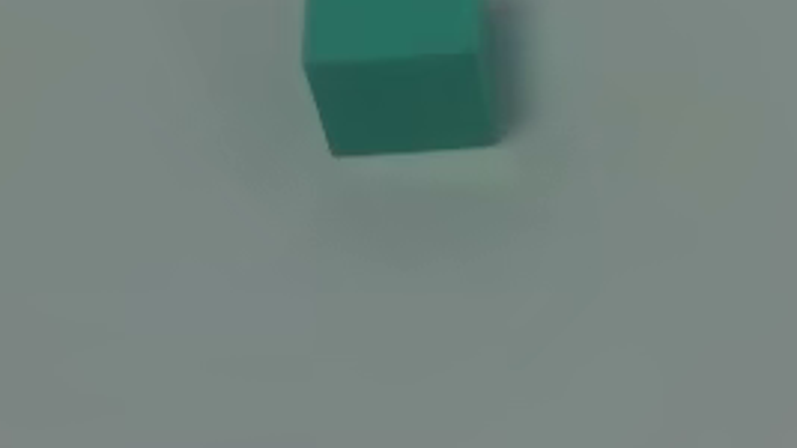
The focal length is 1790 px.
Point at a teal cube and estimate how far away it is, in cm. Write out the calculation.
Pixel: (398, 31)
Endpoints: (304, 45), (488, 30)
Size in the image = sqrt((488 - 304)^2 + (45 - 30)^2) = 185 px
True size: about 4.2 cm
Depth = focal length * true size / size in the image = 1790 * 4.2 / 185 = 40.6 cm
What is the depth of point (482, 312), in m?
0.397
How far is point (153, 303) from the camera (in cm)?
41.3
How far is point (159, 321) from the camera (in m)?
0.409
